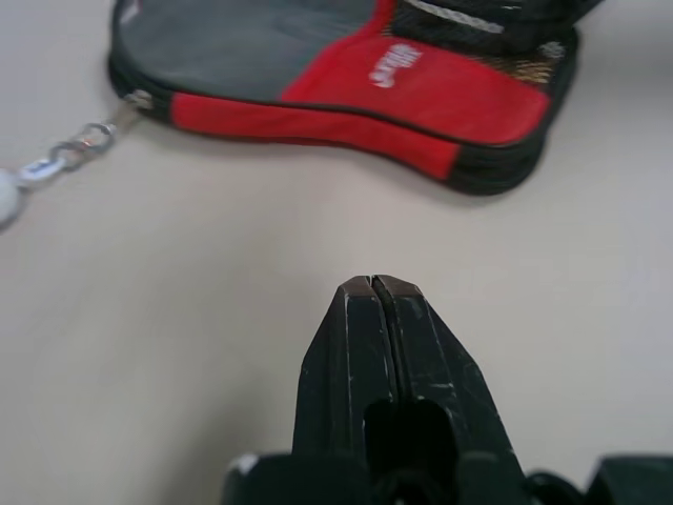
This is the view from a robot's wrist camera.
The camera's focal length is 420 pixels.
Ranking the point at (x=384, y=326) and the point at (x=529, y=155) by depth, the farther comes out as the point at (x=529, y=155).
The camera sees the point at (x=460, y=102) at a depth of 19 cm.
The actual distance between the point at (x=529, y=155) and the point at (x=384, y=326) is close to 15 cm.
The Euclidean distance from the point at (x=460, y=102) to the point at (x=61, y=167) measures 19 cm.
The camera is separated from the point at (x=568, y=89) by 20 cm.
